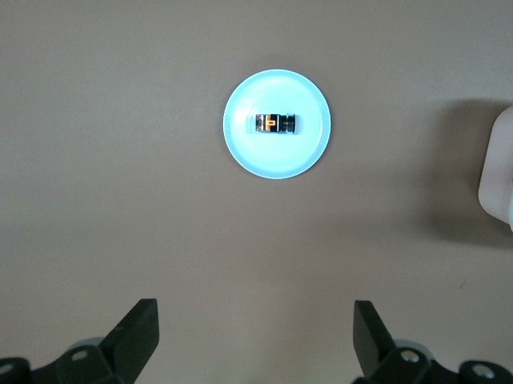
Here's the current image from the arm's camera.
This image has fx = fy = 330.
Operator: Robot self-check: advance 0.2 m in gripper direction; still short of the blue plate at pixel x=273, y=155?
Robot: Yes
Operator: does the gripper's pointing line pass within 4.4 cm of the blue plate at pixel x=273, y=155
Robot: No
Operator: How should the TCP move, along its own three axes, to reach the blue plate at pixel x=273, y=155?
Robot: Right by 0.002 m, up by 0.091 m and forward by 0.438 m
